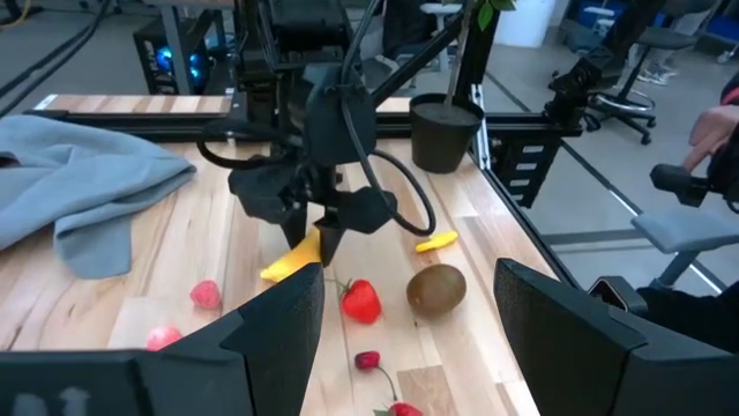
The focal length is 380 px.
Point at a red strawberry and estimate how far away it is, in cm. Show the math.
Location: (360, 301)
Edges: (348, 289), (377, 318)
Size in the image = √((377 − 348)² + (318 − 289)²) = 41 px
Physical size ≈ 4.2 cm
Depth = focal length × physical size / size in the image = 380 × 4.2 / 41 = 38.9 cm
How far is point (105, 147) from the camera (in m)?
0.544
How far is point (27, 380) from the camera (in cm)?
3.6
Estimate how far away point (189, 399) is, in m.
0.044
